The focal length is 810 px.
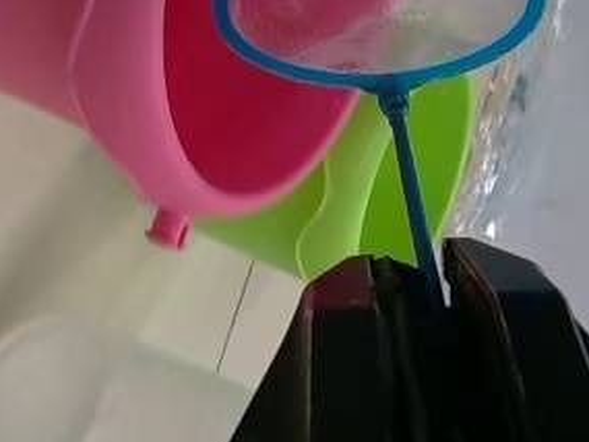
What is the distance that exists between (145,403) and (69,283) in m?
0.060

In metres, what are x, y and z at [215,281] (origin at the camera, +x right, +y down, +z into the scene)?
(-0.038, 0.030, 0.402)

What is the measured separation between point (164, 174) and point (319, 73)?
0.039 meters

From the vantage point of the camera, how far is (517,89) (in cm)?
77.2

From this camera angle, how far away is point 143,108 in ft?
0.522

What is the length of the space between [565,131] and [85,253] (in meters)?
0.561

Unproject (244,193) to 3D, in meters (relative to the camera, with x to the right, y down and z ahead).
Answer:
(-0.012, -0.007, 0.204)

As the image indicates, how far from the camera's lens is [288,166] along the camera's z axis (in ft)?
0.709

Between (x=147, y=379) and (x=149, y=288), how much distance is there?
7.4 cm

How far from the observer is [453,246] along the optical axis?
0.090 m

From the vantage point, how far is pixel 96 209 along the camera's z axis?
1.014 feet

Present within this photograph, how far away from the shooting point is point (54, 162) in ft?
0.934

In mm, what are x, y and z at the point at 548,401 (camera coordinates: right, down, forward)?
(20, 14, 62)

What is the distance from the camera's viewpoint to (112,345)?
0.295 meters

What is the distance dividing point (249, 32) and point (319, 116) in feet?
0.185

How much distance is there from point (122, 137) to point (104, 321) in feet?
0.595

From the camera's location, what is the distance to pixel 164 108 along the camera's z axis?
161 millimetres

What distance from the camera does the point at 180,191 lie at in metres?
0.178
